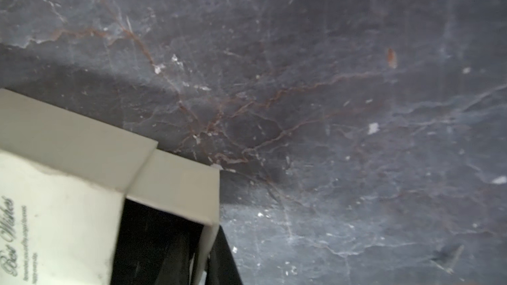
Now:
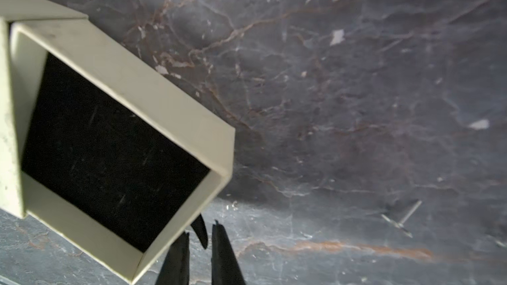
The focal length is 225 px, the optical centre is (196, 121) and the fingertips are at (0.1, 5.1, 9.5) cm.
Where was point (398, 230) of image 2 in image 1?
[446, 271]
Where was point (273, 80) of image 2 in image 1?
[321, 165]
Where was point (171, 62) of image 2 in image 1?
[225, 160]
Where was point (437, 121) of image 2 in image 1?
[465, 182]
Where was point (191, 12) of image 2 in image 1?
[242, 120]
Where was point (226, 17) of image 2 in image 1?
[275, 122]
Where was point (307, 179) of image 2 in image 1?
[360, 239]
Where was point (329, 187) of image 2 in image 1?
[380, 243]
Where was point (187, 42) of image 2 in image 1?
[240, 143]
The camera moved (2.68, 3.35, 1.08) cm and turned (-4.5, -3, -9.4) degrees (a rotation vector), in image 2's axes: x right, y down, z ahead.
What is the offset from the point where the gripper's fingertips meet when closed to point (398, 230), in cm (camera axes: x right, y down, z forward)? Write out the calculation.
Match in image 1: (446, 271)
Lens distortion: small
Without the rotation = (446, 271) rotated by (4.5, 3, 9.4) degrees = (431, 293)
Shift in y = 293 - 230 = 63 px
Pixels from centre = 293 - 121 = 172 px
Depth = (focal length × move down - pixels from centre × move ahead) / shift = (225 × 3.35 - 172 × 1.08) / 63 = (753.75 - 185.76) / 63 = 567.99 / 63 = 9.0 cm
Right of the camera ≈ 8.1 cm
Down from the camera ≈ 4.1 cm
Offset = (right, down, depth) - fingertips = (8.1, 4.1, 9.0) - (0.1, 5.1, 9.5) = (8.0, -1.0, -0.5) cm
Would the fingertips close on that exact spot? no
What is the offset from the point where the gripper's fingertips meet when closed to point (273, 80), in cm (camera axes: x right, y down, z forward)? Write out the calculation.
Match in image 1: (321, 165)
Lens distortion: small
Without the rotation = (321, 165) rotated by (4.5, 3, 9.4) degrees = (327, 169)
Shift in y = 169 - 80 = 89 px
Pixels from centre = 169 - 121 = 48 px
Depth = (focal length × move down - pixels from centre × move ahead) / shift = (225 × 3.35 - 48 × 1.08) / 89 = (753.75 - 51.84) / 89 = 701.91 / 89 = 7.9 cm
Right of the camera = (x - centre x) × depth / focal length = (273 - 196) × 7.9 / 225 = 2.7 cm
Down from the camera = (y - centre y) × depth / focal length = (80 - 121) × 7.9 / 225 = -1.4 cm
Offset = (right, down, depth) - fingertips = (2.7, -1.4, 7.9) - (0.1, 5.1, 9.5) = (2.6, -6.5, -1.6) cm
Would the fingertips close on that exact spot? no
